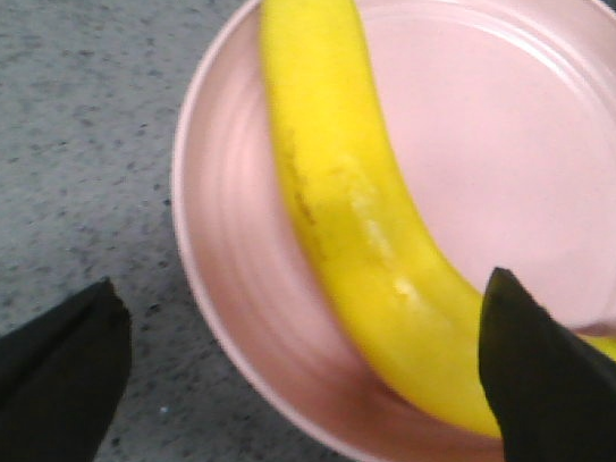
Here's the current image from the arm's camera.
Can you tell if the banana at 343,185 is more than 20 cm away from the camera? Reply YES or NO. NO
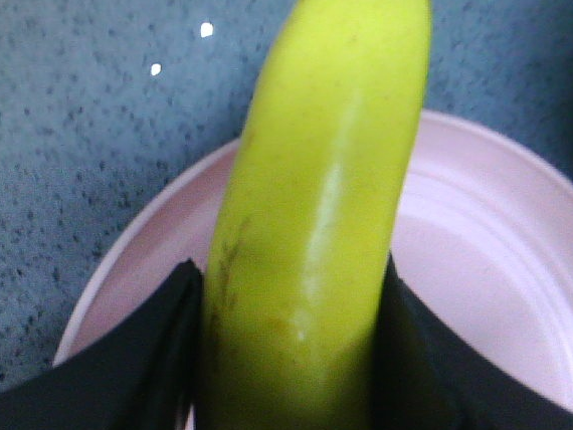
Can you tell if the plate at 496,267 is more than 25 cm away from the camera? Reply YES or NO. NO
